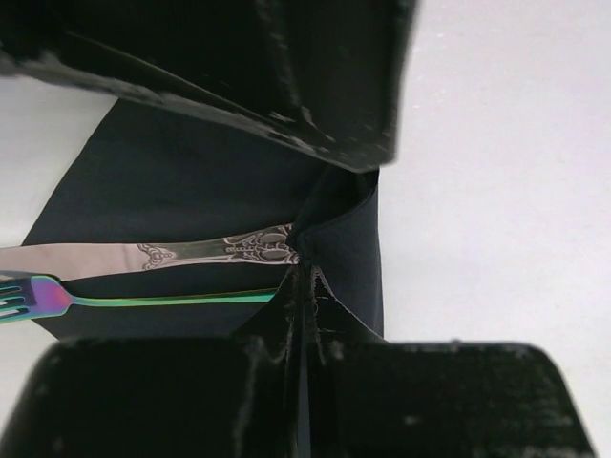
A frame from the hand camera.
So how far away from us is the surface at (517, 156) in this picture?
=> 16.2 cm.
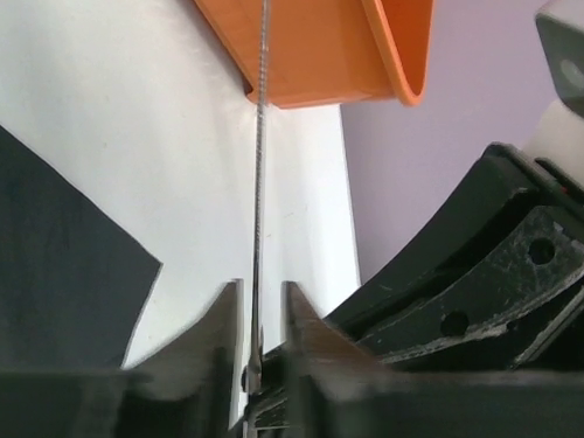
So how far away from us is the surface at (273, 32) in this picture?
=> 39.9 cm.
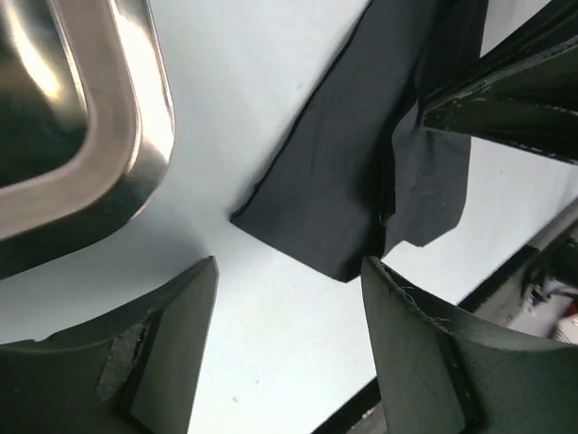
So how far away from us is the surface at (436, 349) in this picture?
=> 7.4 cm.
